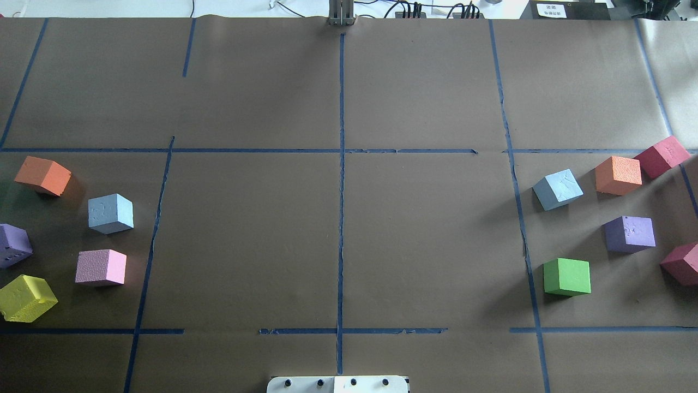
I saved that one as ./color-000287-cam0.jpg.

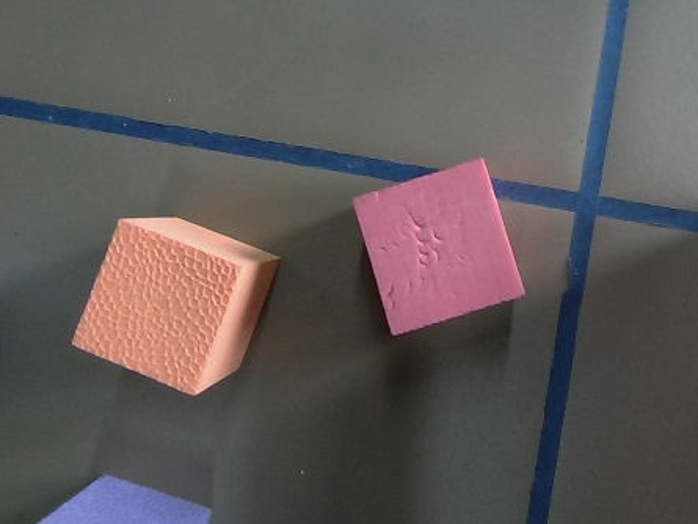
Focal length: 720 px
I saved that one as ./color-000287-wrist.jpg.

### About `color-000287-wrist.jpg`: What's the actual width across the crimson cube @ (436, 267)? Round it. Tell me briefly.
The physical width of the crimson cube @ (436, 267) comes out to 6 cm.

